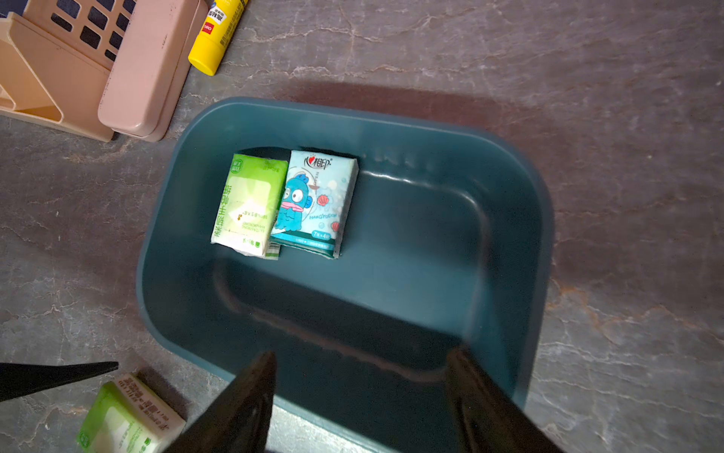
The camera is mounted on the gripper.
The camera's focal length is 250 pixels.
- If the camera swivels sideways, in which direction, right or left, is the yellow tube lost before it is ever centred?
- right
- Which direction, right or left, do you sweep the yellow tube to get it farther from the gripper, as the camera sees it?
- left
